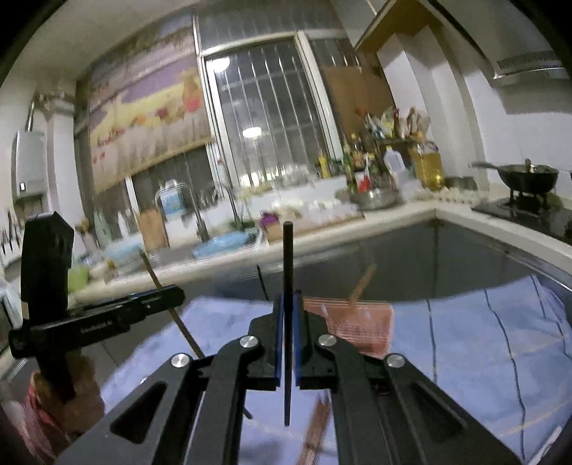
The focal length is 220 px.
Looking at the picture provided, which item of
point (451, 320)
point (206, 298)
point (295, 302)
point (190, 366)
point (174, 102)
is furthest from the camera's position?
point (174, 102)

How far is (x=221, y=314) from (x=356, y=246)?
0.509 m

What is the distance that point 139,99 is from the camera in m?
1.031

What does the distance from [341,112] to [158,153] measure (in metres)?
1.211

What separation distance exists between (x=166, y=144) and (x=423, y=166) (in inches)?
58.83

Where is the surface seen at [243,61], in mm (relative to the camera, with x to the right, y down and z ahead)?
(-320, -1336, 1168)

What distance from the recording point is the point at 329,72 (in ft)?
3.658

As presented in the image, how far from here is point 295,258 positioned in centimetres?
76.2

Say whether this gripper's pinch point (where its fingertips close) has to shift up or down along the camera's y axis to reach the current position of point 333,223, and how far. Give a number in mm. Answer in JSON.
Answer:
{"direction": "up", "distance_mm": 116}

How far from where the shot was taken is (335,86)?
3.735ft

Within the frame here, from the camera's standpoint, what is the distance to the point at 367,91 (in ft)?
3.772

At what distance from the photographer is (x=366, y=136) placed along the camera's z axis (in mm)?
1107

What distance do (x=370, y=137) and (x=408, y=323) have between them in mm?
1045

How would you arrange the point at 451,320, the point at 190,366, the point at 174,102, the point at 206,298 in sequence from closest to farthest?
the point at 190,366
the point at 451,320
the point at 206,298
the point at 174,102

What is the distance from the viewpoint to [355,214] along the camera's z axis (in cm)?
83.5

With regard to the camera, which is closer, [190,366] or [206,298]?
[190,366]

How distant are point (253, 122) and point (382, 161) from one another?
0.883 metres

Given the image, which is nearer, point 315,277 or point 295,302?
point 295,302

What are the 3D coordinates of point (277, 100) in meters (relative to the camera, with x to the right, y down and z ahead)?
(-0.074, -1.003, 1.294)

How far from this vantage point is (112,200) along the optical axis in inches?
47.98

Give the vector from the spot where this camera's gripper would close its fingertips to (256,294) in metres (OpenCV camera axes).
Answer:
(-0.117, 0.148, 0.668)

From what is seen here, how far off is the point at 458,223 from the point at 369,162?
24.82 inches

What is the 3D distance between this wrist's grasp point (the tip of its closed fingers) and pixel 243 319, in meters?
0.469

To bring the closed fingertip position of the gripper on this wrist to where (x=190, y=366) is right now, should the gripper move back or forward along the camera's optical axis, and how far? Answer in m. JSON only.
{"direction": "back", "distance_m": 0.065}

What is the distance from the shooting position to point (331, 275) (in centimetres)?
78.6

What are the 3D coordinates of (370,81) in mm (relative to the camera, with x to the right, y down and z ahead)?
(575, -1132, 1132)

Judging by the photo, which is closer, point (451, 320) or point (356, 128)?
point (451, 320)
